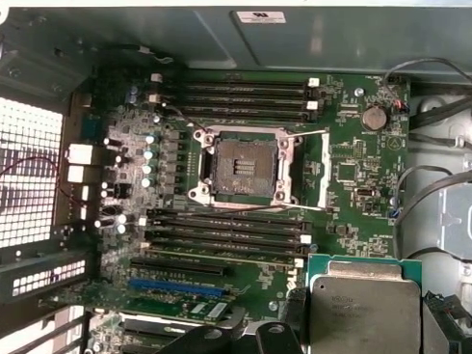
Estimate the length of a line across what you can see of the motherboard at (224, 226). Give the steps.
True span ≈ 27.7 cm
Endpoints: (88, 223), (391, 230)
Span in pixels = √((391 - 88)² + (230 - 223)²) = 303 px
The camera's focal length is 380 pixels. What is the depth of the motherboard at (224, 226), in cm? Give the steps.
Distance from the camera = focal length × true span / span in pixels = 380 × 27.7 / 303 = 34.7 cm
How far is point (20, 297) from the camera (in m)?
0.274
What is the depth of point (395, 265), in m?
0.158
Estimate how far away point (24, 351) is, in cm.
28.4
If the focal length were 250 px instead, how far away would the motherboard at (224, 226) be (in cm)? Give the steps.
Distance from the camera = focal length × true span / span in pixels = 250 × 27.7 / 303 = 22.9 cm
